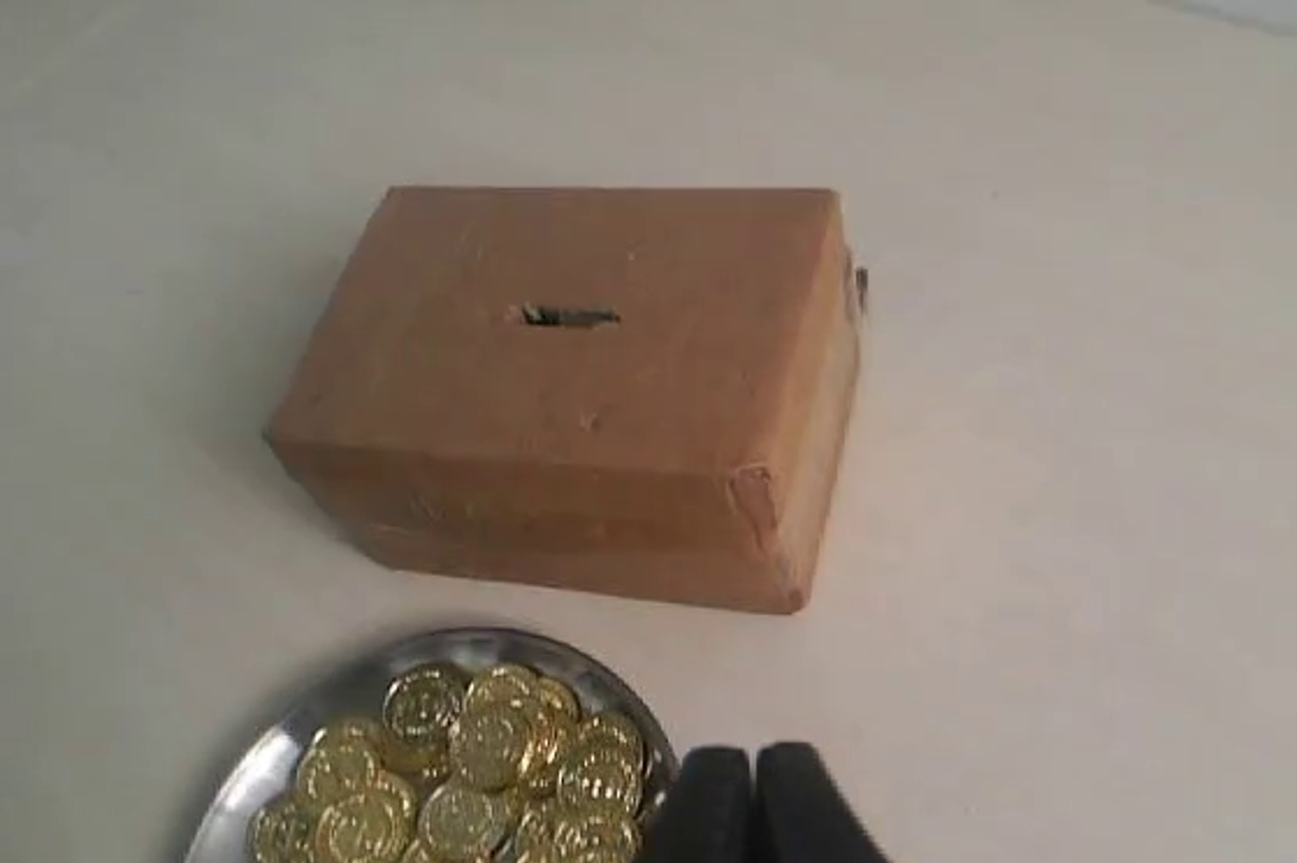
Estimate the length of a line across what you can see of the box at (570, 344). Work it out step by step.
True size ≈ 16.0 cm
Opposite edges: (541, 584), (590, 188)
Size in the image = √((590 - 541)² + (584 - 188)²) = 399 px
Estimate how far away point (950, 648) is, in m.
0.429
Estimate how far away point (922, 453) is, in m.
0.478
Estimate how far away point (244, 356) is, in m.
0.595
